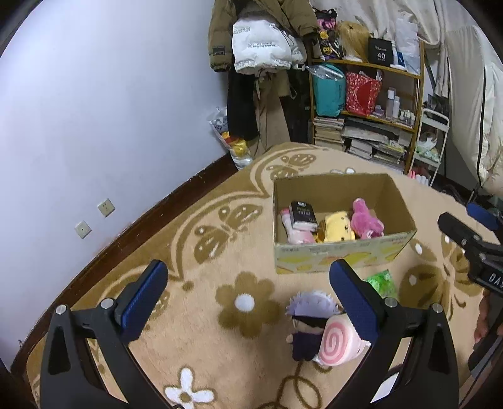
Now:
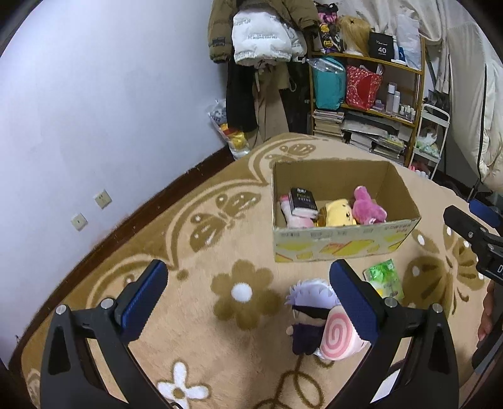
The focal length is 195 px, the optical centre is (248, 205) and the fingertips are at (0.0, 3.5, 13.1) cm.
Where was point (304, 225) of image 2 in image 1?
[304, 239]
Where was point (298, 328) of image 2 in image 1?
[297, 336]
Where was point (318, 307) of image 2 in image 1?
[316, 317]
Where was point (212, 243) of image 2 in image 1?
[216, 255]
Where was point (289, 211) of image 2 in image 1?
[289, 225]
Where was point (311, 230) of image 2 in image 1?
[310, 246]
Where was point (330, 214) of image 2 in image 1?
[329, 227]
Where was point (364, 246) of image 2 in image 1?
[361, 257]
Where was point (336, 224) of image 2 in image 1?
[335, 238]
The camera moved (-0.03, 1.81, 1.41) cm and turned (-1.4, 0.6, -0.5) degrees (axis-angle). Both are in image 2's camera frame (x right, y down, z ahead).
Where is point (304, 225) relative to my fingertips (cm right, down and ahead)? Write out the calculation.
Match in image 1: (304, 239)
Lens distortion: small
Without the rotation = (304, 239) rotated by (1.4, -0.6, 0.5) degrees = (301, 234)
Disparity in y = 234 - 225 = 9 px, too small to triangulate
Depth by eye: about 32.5 cm
Right of the camera: about 9.6 cm
Down from the camera: about 3.5 cm
Offset = (right, down, depth) - fingertips = (9.6, 3.5, 32.5) - (0.0, 3.5, 13.1) = (9.6, 0.0, 19.4) cm
Between the fingers? no
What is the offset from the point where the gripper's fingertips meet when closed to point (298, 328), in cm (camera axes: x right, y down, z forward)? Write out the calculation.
Match in image 1: (297, 336)
Lens distortion: too large to triangulate
Depth by eye: about 21.8 cm
Right of the camera: about 6.6 cm
Down from the camera: about 16.5 cm
Offset = (right, down, depth) - fingertips = (6.6, 16.5, 21.8) - (0.0, 3.5, 13.1) = (6.6, 13.0, 8.7) cm
Between the fingers? no
